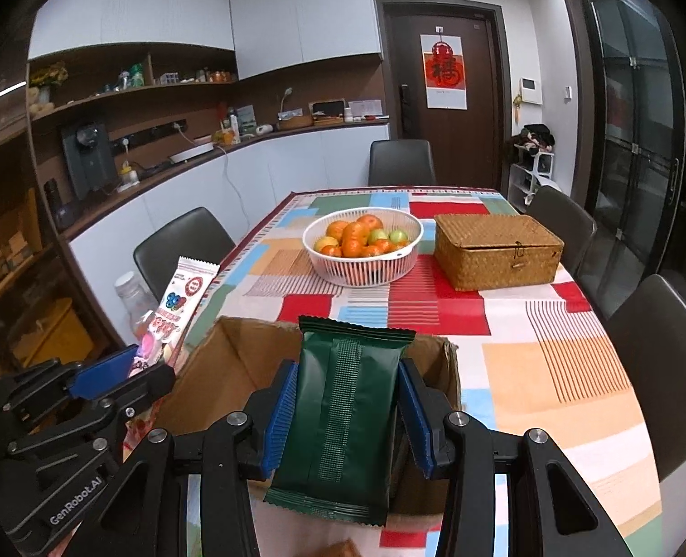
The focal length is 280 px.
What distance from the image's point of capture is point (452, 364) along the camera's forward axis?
0.646 ft

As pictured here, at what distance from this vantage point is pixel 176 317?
0.462ft

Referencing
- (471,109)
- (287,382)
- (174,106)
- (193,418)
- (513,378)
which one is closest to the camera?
(287,382)

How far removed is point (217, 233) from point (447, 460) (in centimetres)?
103.2

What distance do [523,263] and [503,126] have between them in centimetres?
194.7

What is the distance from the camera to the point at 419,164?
4.943 ft

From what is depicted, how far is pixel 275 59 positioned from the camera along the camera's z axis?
4.757ft

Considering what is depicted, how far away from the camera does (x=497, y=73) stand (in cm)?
151.7

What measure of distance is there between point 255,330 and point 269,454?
0.209 m

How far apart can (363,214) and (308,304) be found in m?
0.293

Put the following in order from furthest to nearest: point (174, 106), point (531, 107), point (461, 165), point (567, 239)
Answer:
1. point (461, 165)
2. point (531, 107)
3. point (174, 106)
4. point (567, 239)

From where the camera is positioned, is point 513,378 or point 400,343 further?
point 513,378

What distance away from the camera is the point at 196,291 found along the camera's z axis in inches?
5.85

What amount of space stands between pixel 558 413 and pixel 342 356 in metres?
0.353

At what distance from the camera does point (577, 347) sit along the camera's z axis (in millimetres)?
331

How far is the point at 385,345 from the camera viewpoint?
0.111 meters

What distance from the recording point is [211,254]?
2.971 feet

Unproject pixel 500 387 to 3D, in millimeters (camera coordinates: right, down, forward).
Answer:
(213, 146, 315)

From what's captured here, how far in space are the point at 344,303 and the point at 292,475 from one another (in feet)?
1.369

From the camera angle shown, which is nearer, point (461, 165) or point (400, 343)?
point (400, 343)

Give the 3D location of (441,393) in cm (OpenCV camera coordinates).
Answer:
(3.4, 4.0, 8.7)

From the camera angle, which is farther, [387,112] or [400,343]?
[387,112]

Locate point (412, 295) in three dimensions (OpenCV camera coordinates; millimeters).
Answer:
(127, 31, 502)
